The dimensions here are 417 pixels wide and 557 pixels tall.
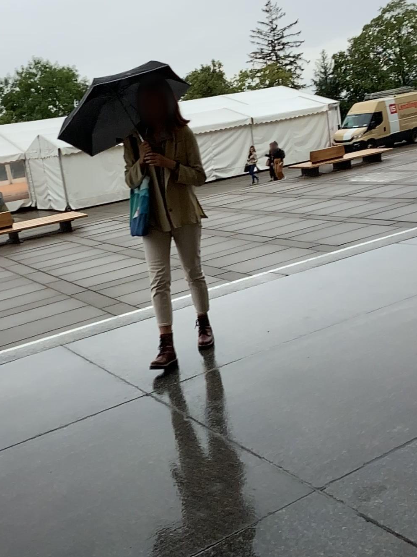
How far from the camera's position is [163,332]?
374cm

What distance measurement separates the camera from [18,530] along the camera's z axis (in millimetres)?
2595

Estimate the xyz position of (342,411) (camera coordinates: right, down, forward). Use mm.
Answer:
(628, 621, 3203)

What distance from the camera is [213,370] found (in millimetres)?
3508

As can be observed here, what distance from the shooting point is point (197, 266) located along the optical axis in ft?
13.8

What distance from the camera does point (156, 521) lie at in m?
2.54

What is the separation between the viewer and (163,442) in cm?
316

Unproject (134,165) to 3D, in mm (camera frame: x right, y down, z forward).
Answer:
(-454, -695, 4078)

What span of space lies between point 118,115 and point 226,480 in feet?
7.81

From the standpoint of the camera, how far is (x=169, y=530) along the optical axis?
8.08 feet

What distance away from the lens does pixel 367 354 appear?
387cm

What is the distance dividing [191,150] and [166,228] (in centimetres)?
51

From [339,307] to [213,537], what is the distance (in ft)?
8.75

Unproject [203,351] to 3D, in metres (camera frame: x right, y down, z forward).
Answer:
(-0.03, 0.38, 3.57)

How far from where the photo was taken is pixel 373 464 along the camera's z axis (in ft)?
8.87

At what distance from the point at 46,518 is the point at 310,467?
1065 mm
